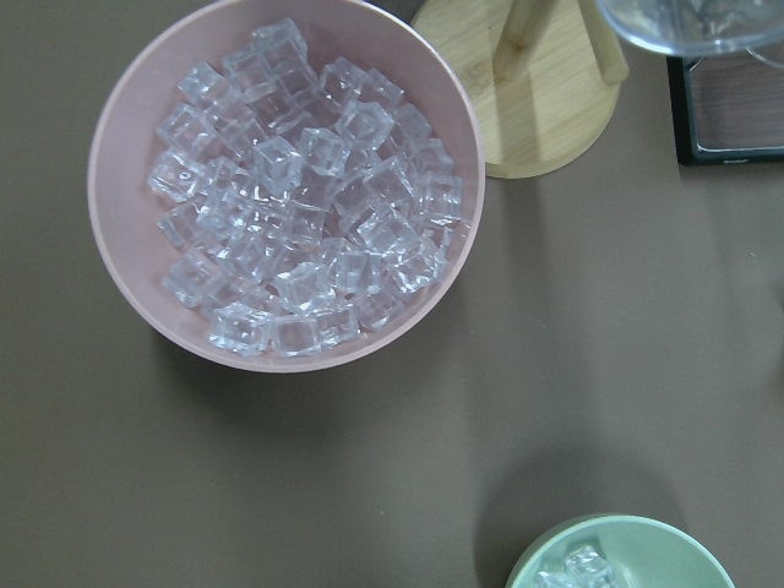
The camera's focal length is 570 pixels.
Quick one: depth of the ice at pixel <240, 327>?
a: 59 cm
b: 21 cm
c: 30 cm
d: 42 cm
c
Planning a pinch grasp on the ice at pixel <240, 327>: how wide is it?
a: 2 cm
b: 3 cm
b
